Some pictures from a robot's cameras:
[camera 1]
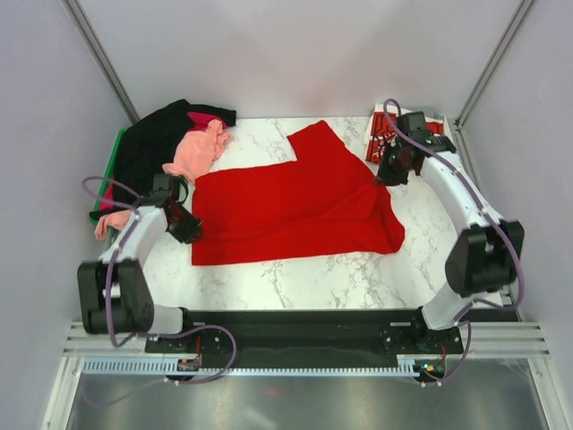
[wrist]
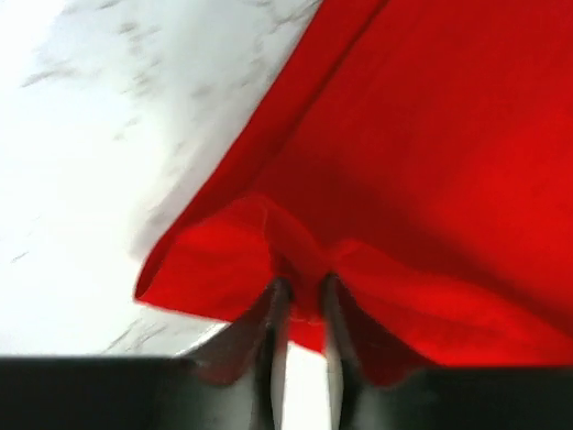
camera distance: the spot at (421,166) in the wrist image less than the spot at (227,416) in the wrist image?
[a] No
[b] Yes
a
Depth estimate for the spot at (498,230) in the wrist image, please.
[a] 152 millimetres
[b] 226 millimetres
b
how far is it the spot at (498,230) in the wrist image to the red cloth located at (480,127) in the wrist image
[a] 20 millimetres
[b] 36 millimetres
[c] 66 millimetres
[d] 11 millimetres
c
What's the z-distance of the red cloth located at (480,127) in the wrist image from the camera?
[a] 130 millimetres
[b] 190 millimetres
b
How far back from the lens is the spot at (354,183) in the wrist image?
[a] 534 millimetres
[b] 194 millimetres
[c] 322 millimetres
b
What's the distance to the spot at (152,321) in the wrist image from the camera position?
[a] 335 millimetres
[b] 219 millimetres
b
